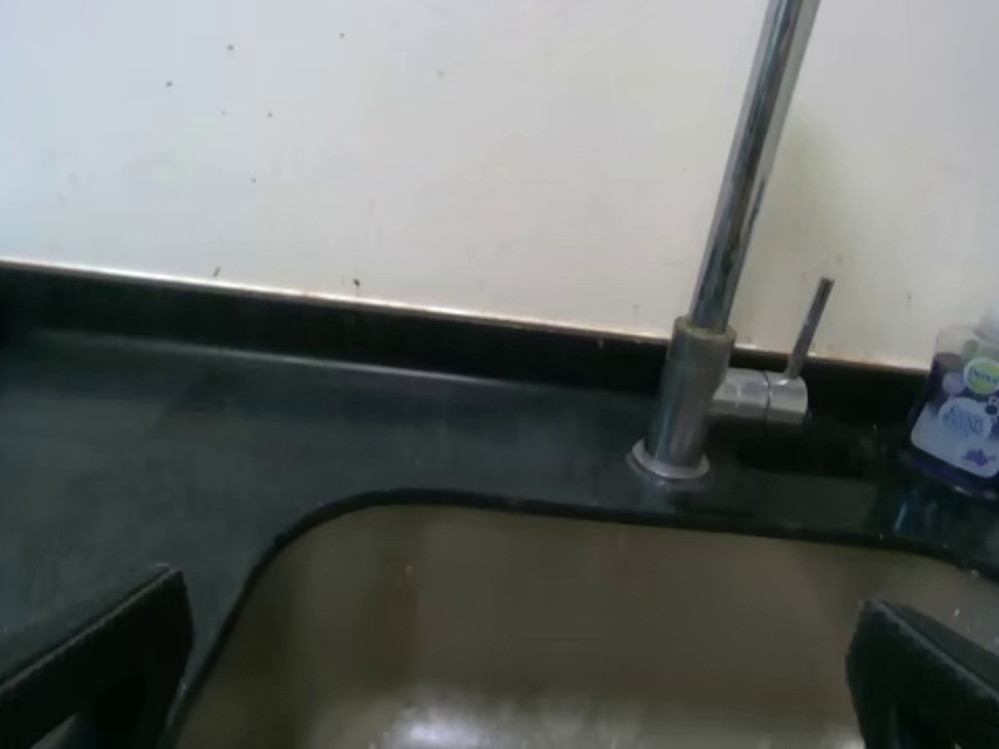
1. Reading the image from right to left, which do you come to first, the faucet @ 731,269 or the soap bottle @ 981,396?
the soap bottle
2. After a quarter turn clockwise of the image, which of the soap bottle @ 981,396 or the faucet @ 731,269 lies closer to the right edge?
the faucet
3. Looking through the camera, which side of the soap bottle @ 981,396 does the faucet @ 731,269 not sit on, right or left?
right
